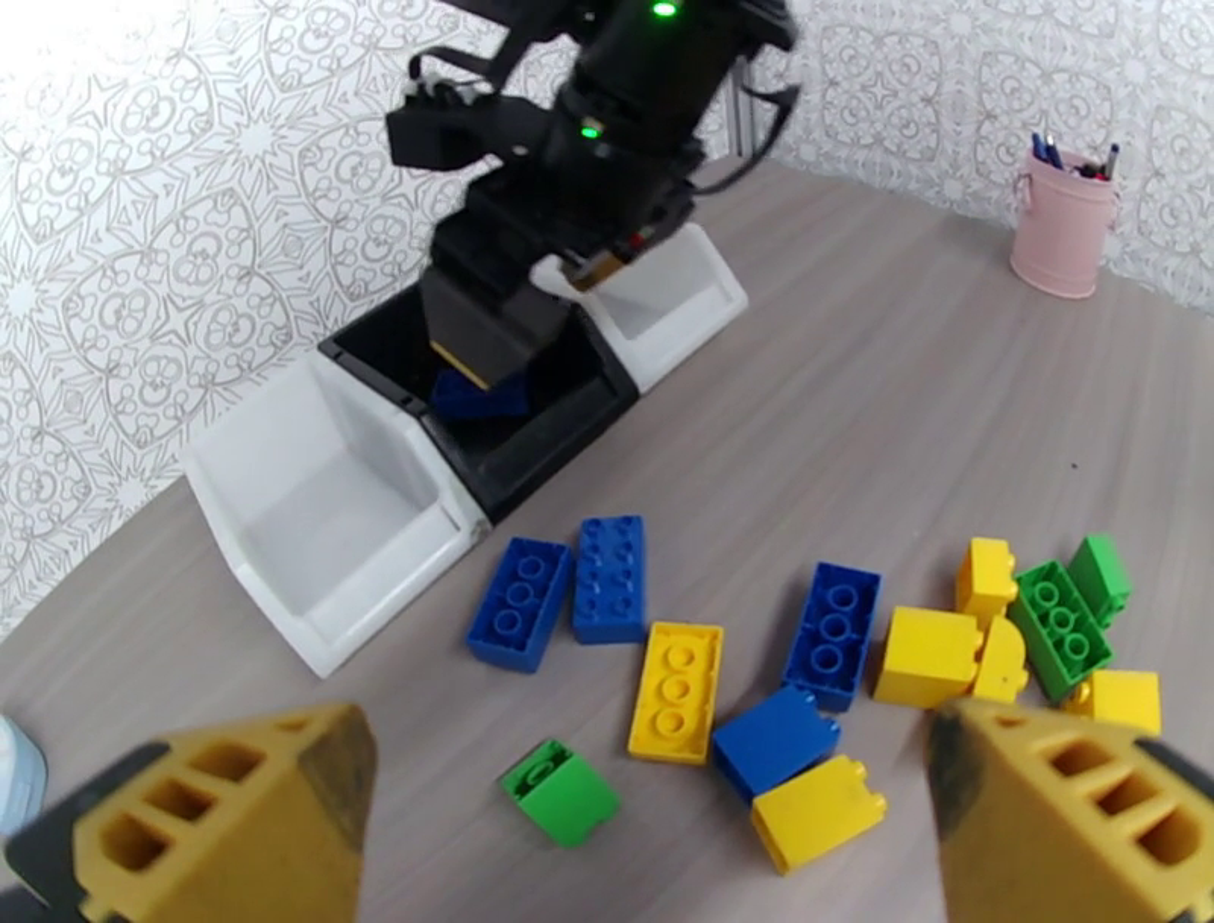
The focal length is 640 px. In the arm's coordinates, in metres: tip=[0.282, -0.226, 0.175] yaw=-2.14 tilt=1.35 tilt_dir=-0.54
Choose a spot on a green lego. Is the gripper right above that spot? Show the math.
Green lego: at (554, 784)
Going straight down, the gripper lands at: (690, 896)
Error right in the picture ≈ -0.049 m
Error up in the picture ≈ 0.043 m
Picture right, in the arm's axes = (cos(yaw), sin(yaw)) = (cos(-2.14), sin(-2.14)) = (-0.539, -0.842)
Picture up, in the arm's axes = (-sin(yaw), cos(yaw)) = (0.842, -0.539)
Move = error right * picture right + error up * picture up = -0.049 * (-0.539, -0.842) + 0.043 * (0.842, -0.539) = (0.063, 0.018) m
Goal = tip + move = (0.282, -0.226) + (0.063, 0.018) = (0.345, -0.208) m
Length of the move = sqrt(0.063^2 + 0.018^2) = 0.066 m
Lined up (within 0.02 m)? 0.066 >= 0.02, so no
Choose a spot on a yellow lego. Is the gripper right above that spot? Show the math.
Yellow lego: at (676, 697)
Going straight down, the gripper lands at: (690, 896)
Error right in the picture ≈ -0.001 m
Error up in the picture ≈ 0.089 m
Picture right, in the arm's axes = (cos(yaw), sin(yaw)) = (cos(-2.14), sin(-2.14)) = (-0.539, -0.842)
Picture up, in the arm's axes = (-sin(yaw), cos(yaw)) = (0.842, -0.539)
Move = error right * picture right + error up * picture up = -0.001 * (-0.539, -0.842) + 0.089 * (0.842, -0.539) = (0.075, -0.047) m
Goal = tip + move = (0.282, -0.226) + (0.075, -0.047) = (0.357, -0.273) m
Length of the move = sqrt(0.075^2 + (-0.047)^2) = 0.089 m
Lined up (within 0.02 m)? 0.089 >= 0.02, so no
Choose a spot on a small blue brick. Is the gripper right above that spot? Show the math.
Small blue brick: at (521, 607)
Going straight down, the gripper lands at: (690, 896)
Error right in the picture ≈ -0.071 m
Error up in the picture ≈ 0.134 m
Picture right, in the arm's axes = (cos(yaw), sin(yaw)) = (cos(-2.14), sin(-2.14)) = (-0.539, -0.842)
Picture up, in the arm's axes = (-sin(yaw), cos(yaw)) = (0.842, -0.539)
Move = error right * picture right + error up * picture up = -0.071 * (-0.539, -0.842) + 0.134 * (0.842, -0.539) = (0.151, -0.012) m
Goal = tip + move = (0.282, -0.226) + (0.151, -0.012) = (0.433, -0.238) m
Length of the move = sqrt(0.151^2 + (-0.012)^2) = 0.151 m
Lined up (within 0.02 m)? 0.151 >= 0.02, so no
